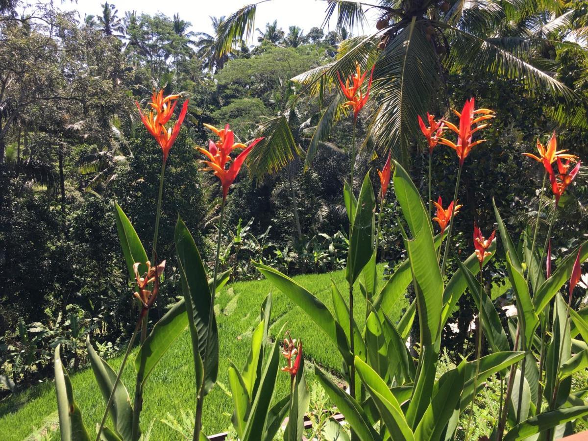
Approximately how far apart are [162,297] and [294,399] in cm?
873

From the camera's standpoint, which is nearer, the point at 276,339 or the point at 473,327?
the point at 276,339

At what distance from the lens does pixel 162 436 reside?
3379 mm

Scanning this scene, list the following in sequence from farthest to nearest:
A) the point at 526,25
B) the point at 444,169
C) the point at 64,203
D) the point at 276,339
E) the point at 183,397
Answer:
the point at 64,203
the point at 526,25
the point at 183,397
the point at 444,169
the point at 276,339

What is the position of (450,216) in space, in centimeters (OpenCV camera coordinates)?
(40, -1, 111)

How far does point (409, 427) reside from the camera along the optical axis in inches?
32.0

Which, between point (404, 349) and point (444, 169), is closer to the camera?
point (404, 349)

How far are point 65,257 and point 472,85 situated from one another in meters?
8.34

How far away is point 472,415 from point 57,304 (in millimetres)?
9693

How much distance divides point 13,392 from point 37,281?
2802 millimetres

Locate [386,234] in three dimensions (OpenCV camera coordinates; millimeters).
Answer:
(779, 118, 3670)

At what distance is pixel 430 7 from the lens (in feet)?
16.0

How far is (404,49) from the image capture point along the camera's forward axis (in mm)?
4141

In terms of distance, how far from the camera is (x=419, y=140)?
354cm

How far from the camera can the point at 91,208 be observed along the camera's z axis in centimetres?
920

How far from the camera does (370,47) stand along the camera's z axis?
504 cm

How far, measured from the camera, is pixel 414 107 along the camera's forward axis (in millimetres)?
3938

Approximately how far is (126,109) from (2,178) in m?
3.21

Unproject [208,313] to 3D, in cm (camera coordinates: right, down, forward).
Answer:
(-15, 17, 77)

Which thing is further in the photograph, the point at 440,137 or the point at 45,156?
the point at 45,156

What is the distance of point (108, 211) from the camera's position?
9383mm

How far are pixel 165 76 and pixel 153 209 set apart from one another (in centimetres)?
1108

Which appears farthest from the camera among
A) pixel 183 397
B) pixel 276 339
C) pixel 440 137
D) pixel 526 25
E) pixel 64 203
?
pixel 64 203
